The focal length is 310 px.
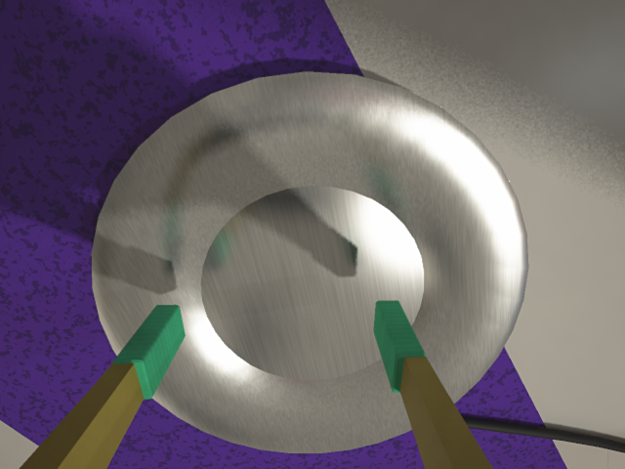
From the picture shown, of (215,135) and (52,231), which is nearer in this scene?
(215,135)

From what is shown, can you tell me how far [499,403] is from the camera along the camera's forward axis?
166 mm

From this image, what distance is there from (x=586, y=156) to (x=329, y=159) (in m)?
0.10

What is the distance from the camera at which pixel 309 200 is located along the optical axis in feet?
0.39

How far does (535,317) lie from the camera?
14.7 cm

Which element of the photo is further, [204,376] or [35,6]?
[204,376]

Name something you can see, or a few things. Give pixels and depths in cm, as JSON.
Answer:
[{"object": "plate", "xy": [310, 256], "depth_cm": 12.6}]

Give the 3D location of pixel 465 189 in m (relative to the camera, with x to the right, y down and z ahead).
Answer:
(0.054, -0.016, 0.109)

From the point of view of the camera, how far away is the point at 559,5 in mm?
102

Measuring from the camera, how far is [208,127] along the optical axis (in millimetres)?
98

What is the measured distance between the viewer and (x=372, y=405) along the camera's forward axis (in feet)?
0.48

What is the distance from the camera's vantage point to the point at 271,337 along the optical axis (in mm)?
140

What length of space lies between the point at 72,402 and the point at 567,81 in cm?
25.7

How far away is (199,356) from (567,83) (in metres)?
0.18

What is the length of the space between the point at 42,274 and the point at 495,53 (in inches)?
7.66

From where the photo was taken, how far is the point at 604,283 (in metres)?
0.14

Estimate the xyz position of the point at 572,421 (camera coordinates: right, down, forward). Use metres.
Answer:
(0.147, 0.106, 0.174)

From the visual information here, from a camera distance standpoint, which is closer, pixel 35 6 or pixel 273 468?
pixel 35 6
